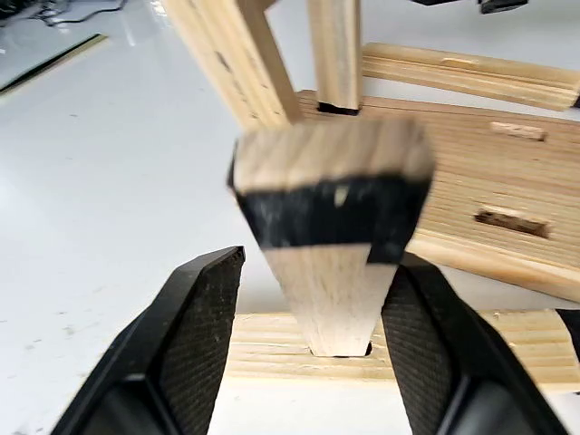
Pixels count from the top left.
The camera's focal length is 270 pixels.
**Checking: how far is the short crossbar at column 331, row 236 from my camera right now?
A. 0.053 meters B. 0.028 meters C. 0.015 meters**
A

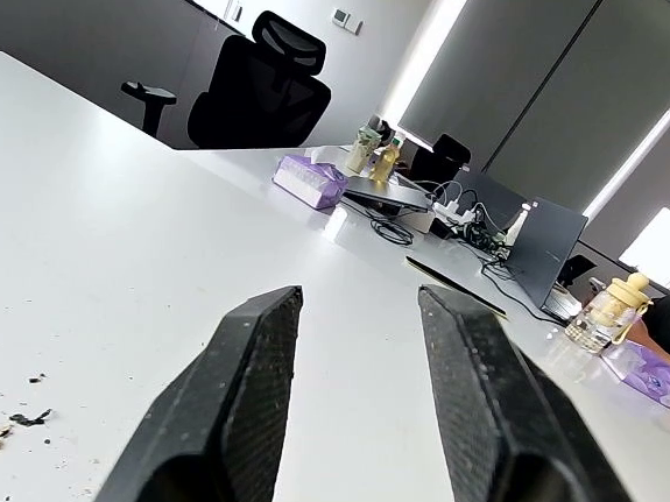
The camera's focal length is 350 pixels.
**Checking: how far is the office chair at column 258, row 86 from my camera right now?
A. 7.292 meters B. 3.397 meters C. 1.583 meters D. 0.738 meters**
C

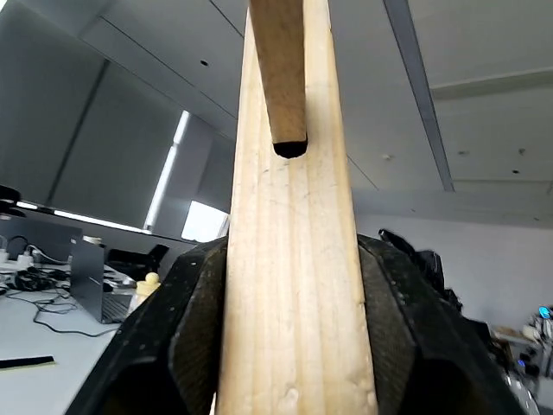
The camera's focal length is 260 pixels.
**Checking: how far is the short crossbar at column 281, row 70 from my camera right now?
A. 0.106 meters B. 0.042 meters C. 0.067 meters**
C

